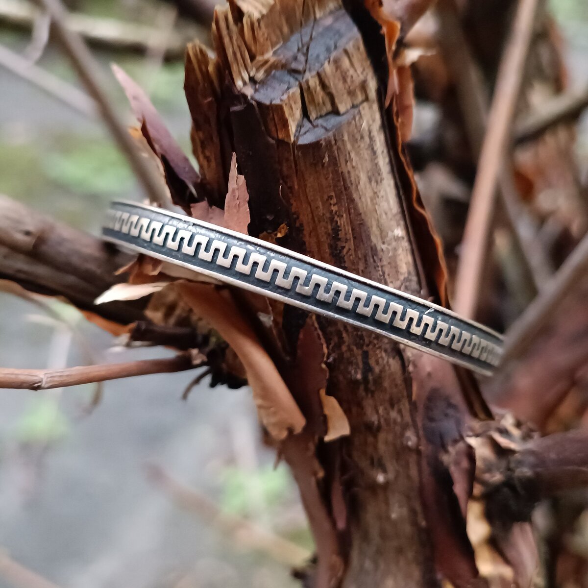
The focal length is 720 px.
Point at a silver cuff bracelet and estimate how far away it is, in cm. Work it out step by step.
Location: (302, 284)
Edges: (108, 213), (499, 352)
Size in the image = sqrt((499 - 108)^2 + (352 - 213)^2) = 415 px
True size: about 6.0 cm
Distance = focal length * true size / size in the image = 720 * 6.0 / 415 = 10.4 cm
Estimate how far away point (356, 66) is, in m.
0.102
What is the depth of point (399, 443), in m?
0.121
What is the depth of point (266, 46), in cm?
9.7
